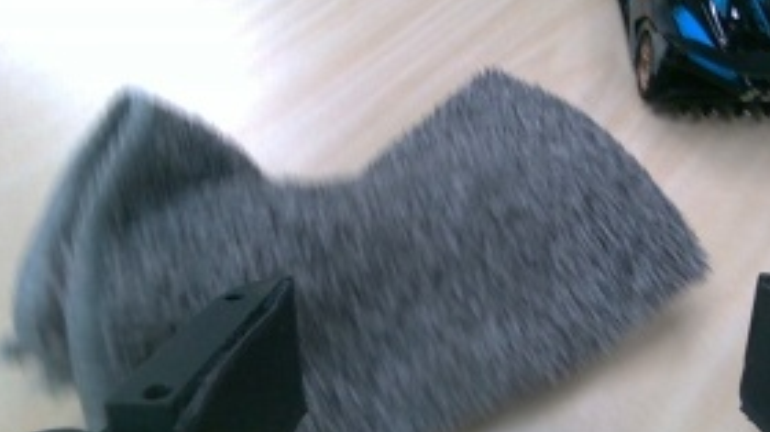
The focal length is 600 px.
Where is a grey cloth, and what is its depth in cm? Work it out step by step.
Position in the image: (479, 262)
Opposite edges: (16, 302), (705, 264)
Size in the image = √((705 − 16)² + (302 − 264)²) = 690 px
Real size ≈ 18.1 cm
Depth = focal length × real size ÷ size in the image = 600 × 18.1 ÷ 690 = 15.7 cm
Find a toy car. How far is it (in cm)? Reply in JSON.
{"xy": [743, 45], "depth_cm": 19.8}
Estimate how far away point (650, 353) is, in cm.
16.7
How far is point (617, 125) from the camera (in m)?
0.22
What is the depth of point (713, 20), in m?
0.20
